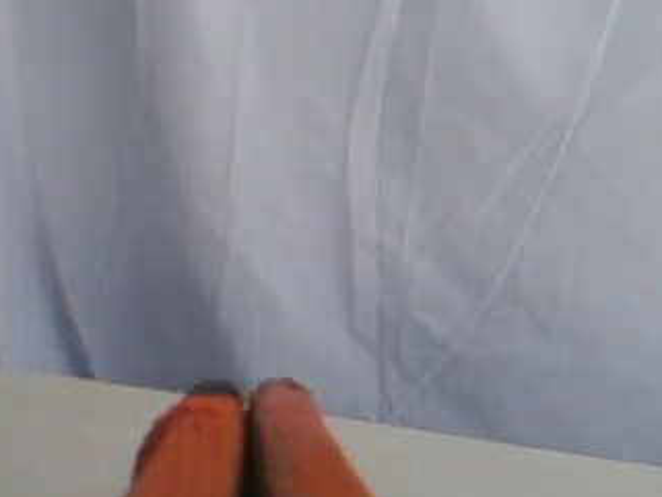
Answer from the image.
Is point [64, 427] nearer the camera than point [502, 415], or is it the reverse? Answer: Point [64, 427]
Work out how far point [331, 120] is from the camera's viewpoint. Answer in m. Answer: 0.761 m
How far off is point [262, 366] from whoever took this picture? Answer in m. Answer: 0.821 m
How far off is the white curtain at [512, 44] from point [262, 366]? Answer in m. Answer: 0.316 m
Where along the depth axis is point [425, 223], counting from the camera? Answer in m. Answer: 0.787 m
